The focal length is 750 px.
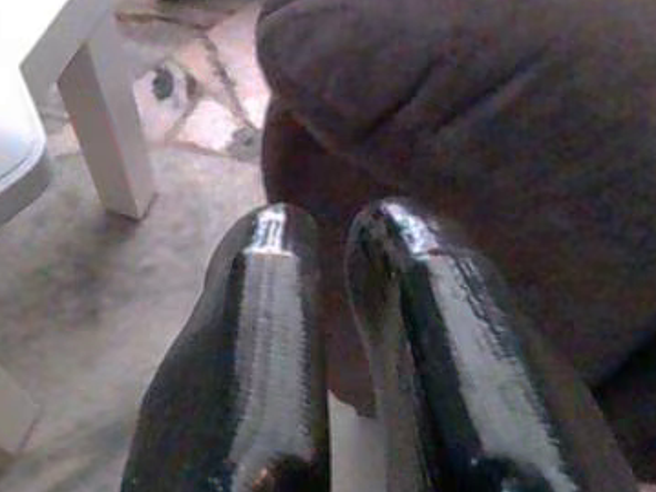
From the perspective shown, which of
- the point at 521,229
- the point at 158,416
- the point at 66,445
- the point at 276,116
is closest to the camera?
the point at 158,416

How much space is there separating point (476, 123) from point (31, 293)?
70.6 cm

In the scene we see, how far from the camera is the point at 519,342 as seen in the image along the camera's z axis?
0.068 metres

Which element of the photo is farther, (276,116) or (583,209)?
(276,116)

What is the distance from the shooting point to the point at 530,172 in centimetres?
26.4

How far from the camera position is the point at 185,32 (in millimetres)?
1038

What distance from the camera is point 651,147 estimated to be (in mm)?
254

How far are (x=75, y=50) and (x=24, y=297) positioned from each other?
1.154ft

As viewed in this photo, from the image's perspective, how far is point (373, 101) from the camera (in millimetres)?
262

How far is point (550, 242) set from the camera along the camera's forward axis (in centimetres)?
28.8

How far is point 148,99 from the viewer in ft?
3.196

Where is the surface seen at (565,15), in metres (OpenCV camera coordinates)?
(0.079, -0.077, 0.244)

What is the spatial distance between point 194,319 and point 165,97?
3.113 ft

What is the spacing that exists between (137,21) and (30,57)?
21.65 inches

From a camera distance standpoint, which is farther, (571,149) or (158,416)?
(571,149)

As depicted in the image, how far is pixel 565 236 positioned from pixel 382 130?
8.0 cm

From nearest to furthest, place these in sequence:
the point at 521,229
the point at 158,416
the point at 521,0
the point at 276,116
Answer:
1. the point at 158,416
2. the point at 521,0
3. the point at 521,229
4. the point at 276,116

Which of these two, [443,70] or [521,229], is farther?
[521,229]

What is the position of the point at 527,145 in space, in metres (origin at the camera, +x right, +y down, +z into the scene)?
(0.069, -0.035, 0.258)

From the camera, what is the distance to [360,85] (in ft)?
0.854

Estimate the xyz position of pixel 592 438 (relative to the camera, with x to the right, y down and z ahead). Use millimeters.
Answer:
(22, 16, 63)

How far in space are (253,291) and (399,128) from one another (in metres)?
0.204

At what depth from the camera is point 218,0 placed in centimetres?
106.9
